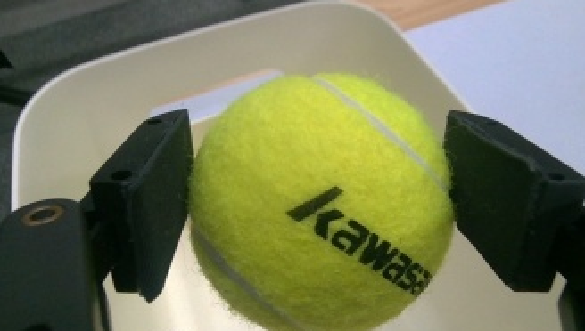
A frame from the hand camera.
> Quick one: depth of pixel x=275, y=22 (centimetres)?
20.9 centimetres.
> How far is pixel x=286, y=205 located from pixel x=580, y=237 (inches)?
2.3 inches.
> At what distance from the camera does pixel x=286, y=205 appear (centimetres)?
8.5 centimetres.
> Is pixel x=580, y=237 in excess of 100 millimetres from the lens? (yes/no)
No.
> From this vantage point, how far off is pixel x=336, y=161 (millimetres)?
84 millimetres.
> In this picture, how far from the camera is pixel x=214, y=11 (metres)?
1.482 metres.
